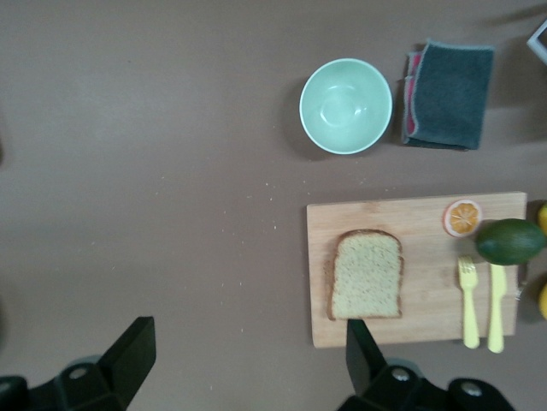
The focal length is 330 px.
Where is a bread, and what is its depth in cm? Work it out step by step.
Position in the image: (367, 267)
Opposite edges: (333, 273), (402, 276)
Apparent size = √((402 − 333)² + (276 − 273)²) = 69 px
Actual size ≈ 10.5 cm
Depth = focal length × actual size / apparent size = 330 × 10.5 / 69 = 50.2 cm
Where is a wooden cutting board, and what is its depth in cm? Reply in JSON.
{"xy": [432, 310], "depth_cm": 52.8}
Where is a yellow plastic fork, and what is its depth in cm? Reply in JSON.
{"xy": [466, 267], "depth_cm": 50.3}
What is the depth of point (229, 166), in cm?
49.7
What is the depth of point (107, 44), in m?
0.46
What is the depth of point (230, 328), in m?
0.55
